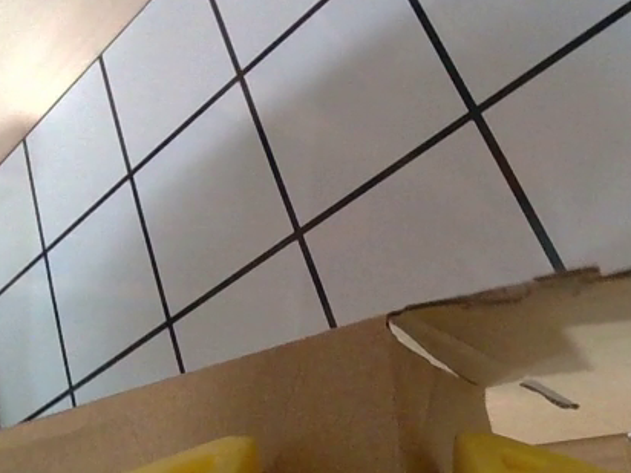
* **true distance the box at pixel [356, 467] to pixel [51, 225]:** 15.4 inches
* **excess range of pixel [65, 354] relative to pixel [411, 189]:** 5.3 inches
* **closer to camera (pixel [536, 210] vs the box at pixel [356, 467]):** The box at pixel [356, 467]
